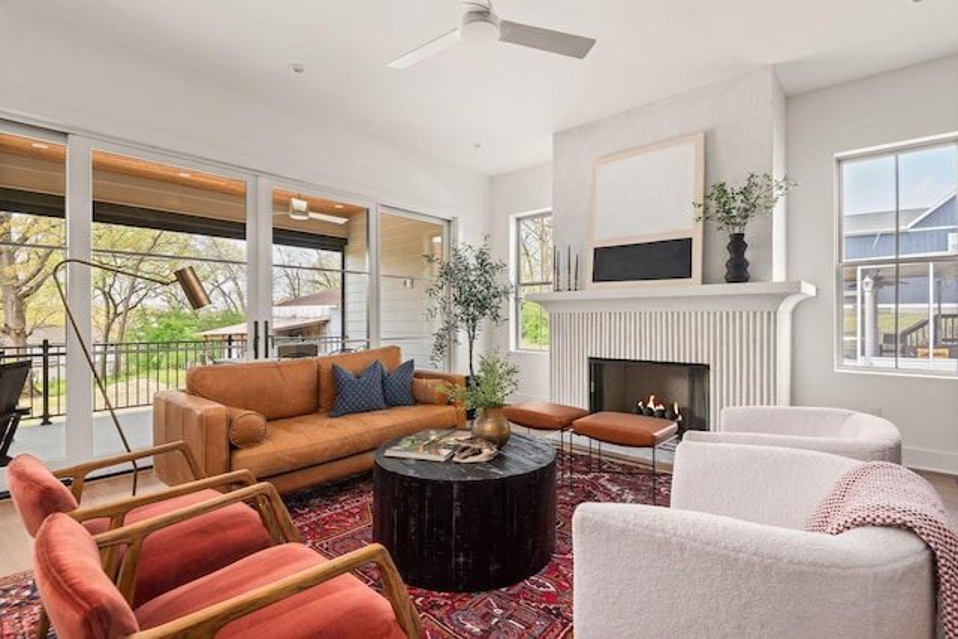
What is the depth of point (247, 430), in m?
2.781
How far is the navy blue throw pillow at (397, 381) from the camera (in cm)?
395.5
